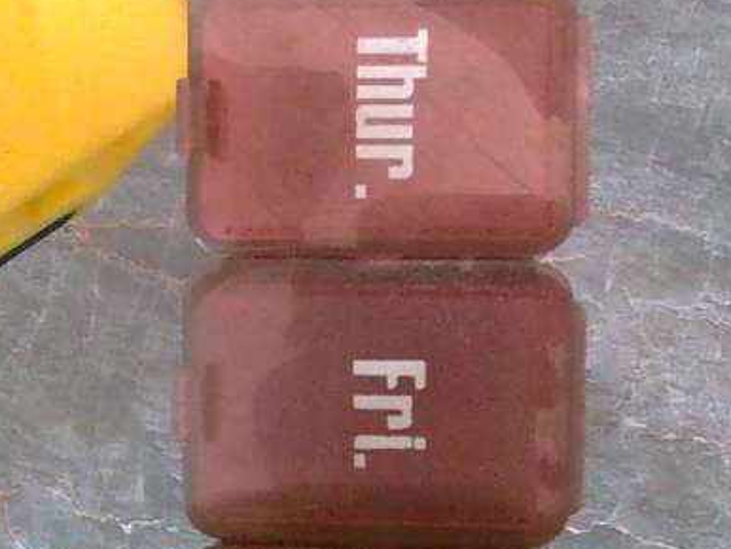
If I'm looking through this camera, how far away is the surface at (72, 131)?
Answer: Roughly 101mm.
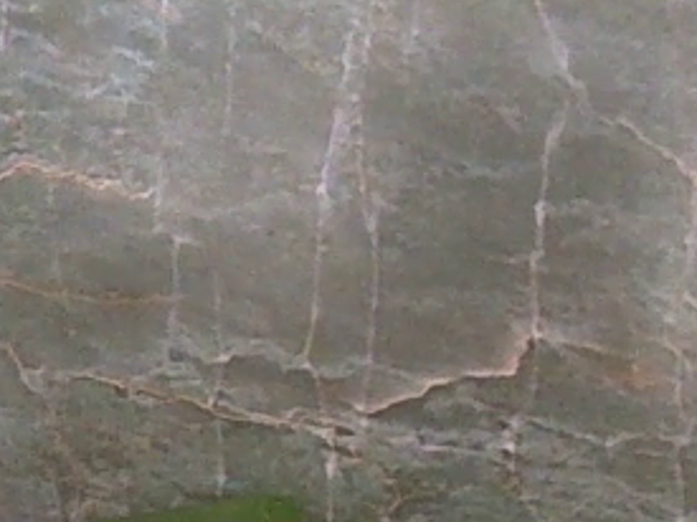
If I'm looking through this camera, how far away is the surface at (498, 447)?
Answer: Roughly 101mm.
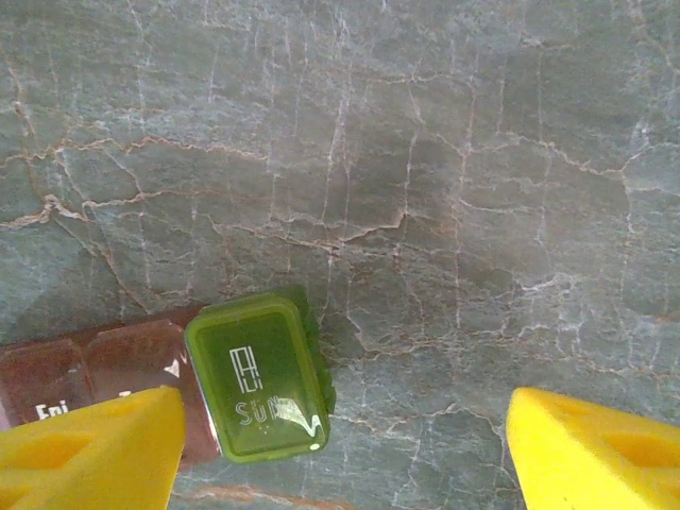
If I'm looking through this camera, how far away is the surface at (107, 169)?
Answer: Roughly 122mm.
